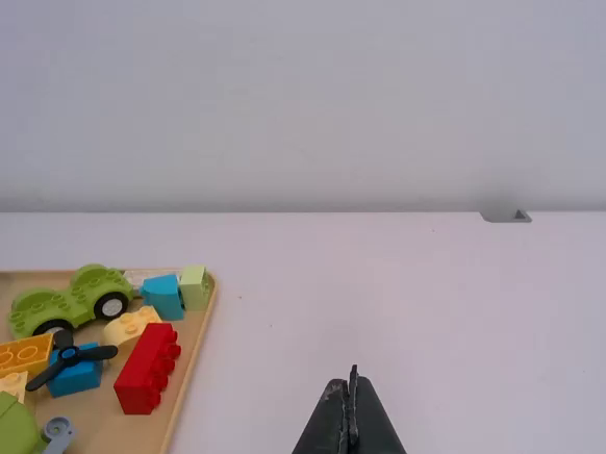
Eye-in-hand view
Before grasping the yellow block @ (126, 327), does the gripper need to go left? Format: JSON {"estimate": true}
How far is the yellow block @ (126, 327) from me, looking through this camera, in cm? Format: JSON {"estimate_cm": 33.6}
